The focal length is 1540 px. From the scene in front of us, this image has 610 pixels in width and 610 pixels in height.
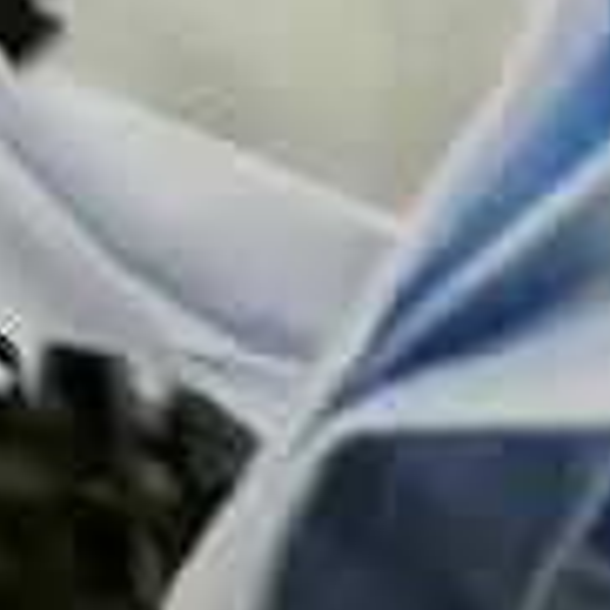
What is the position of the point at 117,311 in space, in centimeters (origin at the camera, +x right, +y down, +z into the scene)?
(-5.9, 0.2, 48.1)

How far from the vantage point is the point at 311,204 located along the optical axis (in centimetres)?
46.7

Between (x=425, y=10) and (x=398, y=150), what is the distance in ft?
0.138

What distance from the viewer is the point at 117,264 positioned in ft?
1.590

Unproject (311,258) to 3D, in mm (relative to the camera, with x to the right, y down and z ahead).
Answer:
(2, -14, 463)

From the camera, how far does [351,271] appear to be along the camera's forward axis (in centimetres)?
45.6

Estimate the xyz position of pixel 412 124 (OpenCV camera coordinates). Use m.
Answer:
(0.031, -0.053, 0.460)

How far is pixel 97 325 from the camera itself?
1.591 ft

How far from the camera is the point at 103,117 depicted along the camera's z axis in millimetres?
496

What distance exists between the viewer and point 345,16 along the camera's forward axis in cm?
47.2

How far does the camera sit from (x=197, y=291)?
1.563 ft

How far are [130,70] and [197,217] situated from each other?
58 millimetres

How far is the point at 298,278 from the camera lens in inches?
18.26

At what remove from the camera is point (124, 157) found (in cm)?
48.9
